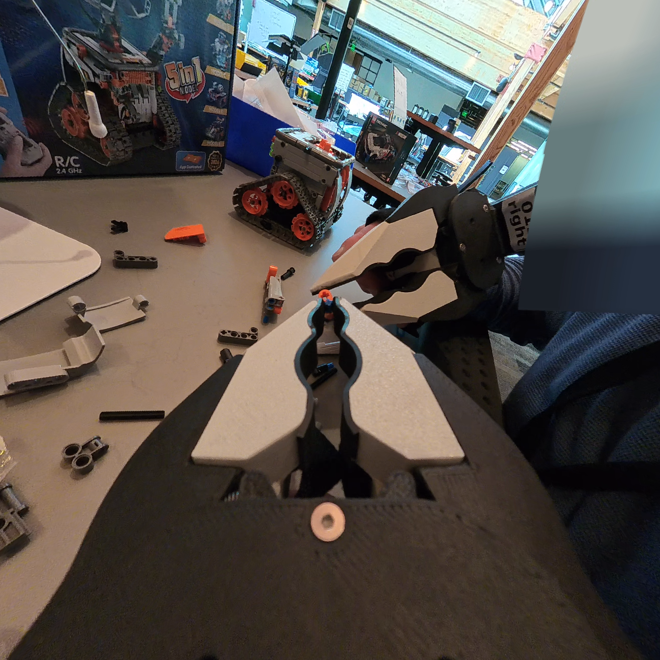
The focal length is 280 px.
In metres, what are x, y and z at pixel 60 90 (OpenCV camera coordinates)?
(-0.253, -0.224, 0.259)

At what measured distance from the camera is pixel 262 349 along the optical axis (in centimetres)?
9.7

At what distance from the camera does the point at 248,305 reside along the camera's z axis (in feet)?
0.886

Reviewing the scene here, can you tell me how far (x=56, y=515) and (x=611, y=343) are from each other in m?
0.358

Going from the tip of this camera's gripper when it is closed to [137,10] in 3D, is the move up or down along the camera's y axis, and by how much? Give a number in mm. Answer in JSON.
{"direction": "up", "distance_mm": 302}

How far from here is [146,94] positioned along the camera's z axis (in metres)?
0.319

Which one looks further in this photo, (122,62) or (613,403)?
(122,62)

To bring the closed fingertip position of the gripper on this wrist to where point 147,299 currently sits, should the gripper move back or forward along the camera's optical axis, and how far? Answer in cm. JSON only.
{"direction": "forward", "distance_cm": 7.8}

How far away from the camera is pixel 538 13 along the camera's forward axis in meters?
4.218

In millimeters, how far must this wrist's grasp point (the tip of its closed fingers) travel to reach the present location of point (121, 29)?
367

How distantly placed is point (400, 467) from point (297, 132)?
0.438m

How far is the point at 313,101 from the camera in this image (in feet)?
10.812

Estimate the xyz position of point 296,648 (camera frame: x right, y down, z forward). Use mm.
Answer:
(-4, 42, 37)

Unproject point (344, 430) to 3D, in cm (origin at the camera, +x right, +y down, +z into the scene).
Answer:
(0.4, 2.8, 7.7)

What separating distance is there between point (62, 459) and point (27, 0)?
35.0 centimetres

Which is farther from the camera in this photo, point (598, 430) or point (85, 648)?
point (598, 430)

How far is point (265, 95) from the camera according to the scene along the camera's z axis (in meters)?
0.470

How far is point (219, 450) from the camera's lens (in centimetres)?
6.5

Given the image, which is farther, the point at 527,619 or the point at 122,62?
the point at 122,62

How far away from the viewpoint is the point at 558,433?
0.748 ft

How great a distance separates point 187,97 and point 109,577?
0.488 metres

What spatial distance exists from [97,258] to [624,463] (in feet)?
1.369

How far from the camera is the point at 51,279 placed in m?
0.203

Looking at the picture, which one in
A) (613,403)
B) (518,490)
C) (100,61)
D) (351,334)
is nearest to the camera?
(518,490)

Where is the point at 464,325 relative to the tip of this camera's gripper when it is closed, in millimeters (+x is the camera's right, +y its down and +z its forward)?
(181, 9, 220)

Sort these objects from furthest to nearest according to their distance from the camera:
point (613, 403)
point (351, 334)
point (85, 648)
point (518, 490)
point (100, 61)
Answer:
1. point (100, 61)
2. point (613, 403)
3. point (351, 334)
4. point (518, 490)
5. point (85, 648)

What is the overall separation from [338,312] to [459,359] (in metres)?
0.234
